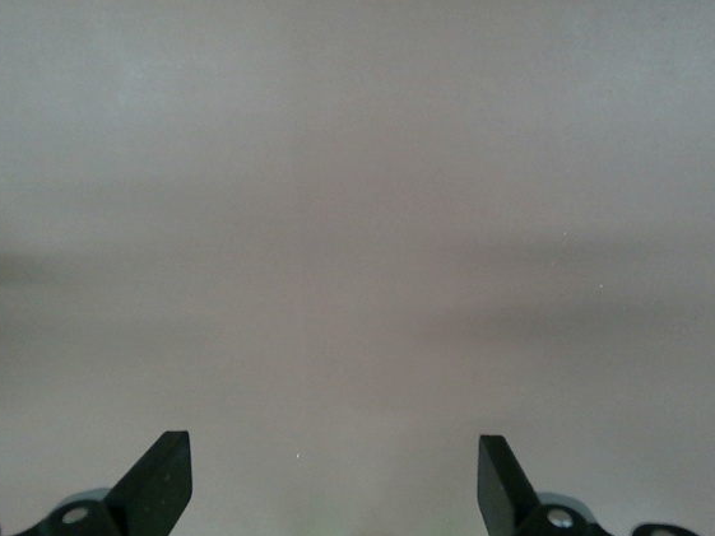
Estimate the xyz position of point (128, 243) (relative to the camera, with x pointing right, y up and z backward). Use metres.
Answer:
(-0.258, 0.027, -0.560)

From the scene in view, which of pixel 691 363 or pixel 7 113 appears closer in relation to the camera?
pixel 7 113

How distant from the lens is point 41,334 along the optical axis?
588mm

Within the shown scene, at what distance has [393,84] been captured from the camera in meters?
0.515

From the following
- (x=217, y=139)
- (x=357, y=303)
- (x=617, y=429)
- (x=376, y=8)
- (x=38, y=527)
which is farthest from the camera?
(x=617, y=429)

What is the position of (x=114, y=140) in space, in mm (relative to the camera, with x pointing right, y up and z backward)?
(-261, 137, -532)

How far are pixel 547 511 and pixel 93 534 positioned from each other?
0.097 m

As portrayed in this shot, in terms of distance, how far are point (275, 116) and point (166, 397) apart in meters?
0.362

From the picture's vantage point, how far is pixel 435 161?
534 millimetres

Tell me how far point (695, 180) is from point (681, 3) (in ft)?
0.608

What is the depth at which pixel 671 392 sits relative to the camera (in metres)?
0.600

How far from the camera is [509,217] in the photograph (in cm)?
54.9

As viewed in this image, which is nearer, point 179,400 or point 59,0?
point 59,0

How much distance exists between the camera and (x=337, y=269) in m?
0.565

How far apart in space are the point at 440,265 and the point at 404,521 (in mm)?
354

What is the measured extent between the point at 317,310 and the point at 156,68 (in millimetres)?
311

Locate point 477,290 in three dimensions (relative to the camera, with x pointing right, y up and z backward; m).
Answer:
(0.139, -0.027, -0.570)

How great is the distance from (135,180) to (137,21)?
161mm

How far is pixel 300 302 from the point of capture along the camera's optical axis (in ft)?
1.887

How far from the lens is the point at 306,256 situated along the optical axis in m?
0.562

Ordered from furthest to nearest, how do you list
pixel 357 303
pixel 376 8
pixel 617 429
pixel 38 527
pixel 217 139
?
pixel 617 429 > pixel 357 303 > pixel 217 139 > pixel 376 8 > pixel 38 527

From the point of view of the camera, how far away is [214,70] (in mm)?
513
